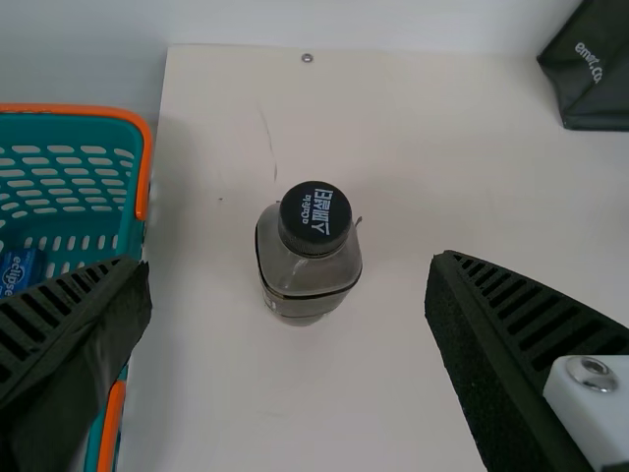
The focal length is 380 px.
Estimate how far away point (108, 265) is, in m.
0.10
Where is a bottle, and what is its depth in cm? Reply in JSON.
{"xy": [308, 258], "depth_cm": 20.9}
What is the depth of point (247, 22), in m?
0.45
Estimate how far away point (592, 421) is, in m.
0.06
